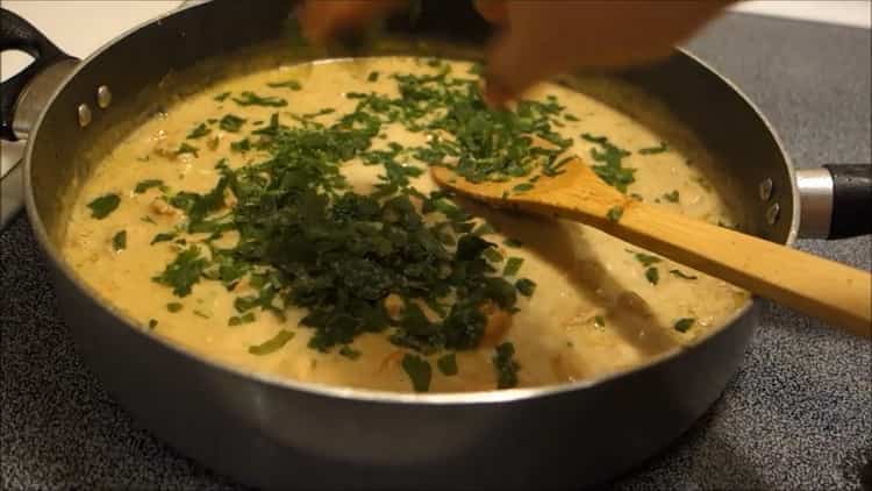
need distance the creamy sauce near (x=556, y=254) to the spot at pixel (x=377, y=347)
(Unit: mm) Approximately 90 millimeters.
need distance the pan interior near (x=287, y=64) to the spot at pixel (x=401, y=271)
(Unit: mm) Approximately 177 millimeters.
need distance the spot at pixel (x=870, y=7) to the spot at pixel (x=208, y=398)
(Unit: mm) Approximately 508 millimeters.
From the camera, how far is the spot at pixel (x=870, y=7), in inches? That's 31.4 inches.
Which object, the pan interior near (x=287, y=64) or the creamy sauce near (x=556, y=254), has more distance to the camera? Farther: the pan interior
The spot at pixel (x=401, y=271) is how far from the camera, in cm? Somewhere near 52.1 centimeters.
